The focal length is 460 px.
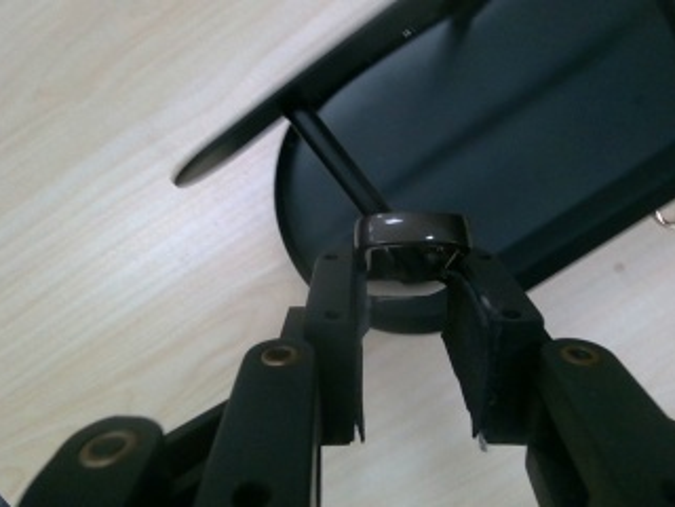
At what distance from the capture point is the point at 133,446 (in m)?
0.06

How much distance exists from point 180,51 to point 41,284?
15.7 centimetres

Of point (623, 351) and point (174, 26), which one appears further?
point (623, 351)

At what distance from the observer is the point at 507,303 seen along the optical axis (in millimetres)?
80

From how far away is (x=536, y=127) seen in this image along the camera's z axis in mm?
252

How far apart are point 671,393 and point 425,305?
0.568 ft

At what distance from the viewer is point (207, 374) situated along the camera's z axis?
0.28m

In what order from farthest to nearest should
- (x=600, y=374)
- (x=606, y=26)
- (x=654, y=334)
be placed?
(x=654, y=334) → (x=606, y=26) → (x=600, y=374)

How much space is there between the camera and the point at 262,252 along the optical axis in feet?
0.89

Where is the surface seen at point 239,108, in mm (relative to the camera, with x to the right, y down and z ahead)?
(-54, -80, 256)

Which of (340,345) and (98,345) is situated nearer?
(340,345)

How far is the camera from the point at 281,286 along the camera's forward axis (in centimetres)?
27.3

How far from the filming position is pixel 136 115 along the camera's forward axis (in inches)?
10.16

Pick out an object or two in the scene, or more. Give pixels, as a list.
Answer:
- dark brown glossy band (410, 227)
- bar (336, 74)

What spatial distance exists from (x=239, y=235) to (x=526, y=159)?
0.558ft

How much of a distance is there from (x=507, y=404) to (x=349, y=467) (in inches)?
9.57

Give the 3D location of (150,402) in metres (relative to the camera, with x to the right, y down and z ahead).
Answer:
(-0.115, 0.092, 0.288)

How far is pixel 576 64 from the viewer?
0.24 meters
